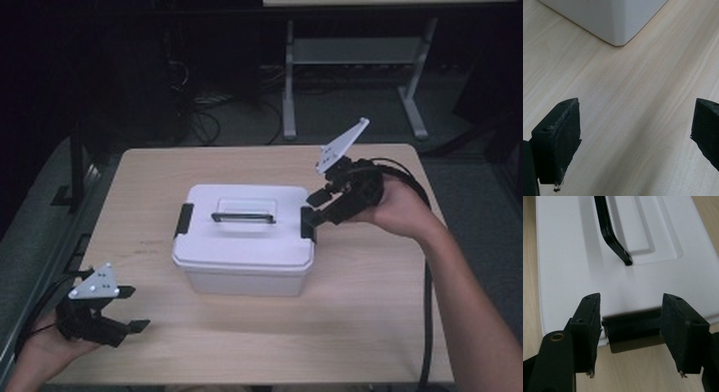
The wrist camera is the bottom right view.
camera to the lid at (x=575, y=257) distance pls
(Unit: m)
about 0.173 meters
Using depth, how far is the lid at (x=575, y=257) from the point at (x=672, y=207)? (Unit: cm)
about 12.3 centimeters
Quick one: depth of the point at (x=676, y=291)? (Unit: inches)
about 6.4 inches
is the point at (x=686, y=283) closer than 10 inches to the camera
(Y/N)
Y
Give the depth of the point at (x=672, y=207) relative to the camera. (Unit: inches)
about 7.9 inches
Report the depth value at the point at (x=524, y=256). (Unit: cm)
about 33.5 centimeters
